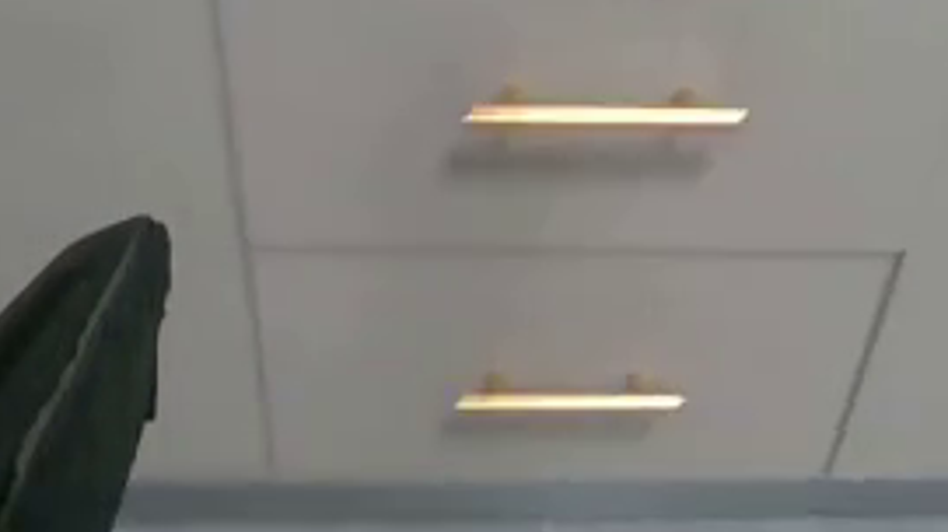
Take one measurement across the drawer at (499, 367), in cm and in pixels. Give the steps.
True size ≈ 41.1 cm
Edges: (267, 367), (855, 367)
Size in pixels = 855 − 267 = 588 px
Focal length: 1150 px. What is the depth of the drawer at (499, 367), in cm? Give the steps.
Depth = focal length × true size ÷ size in pixels = 1150 × 41.1 ÷ 588 = 80.4 cm
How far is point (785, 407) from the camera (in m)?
0.840
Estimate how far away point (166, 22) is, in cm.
59.8
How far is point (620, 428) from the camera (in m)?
0.858
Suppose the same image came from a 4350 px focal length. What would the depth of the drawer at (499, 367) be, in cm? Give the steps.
Depth = focal length × true size ÷ size in pixels = 4350 × 41.1 ÷ 588 = 304.1 cm
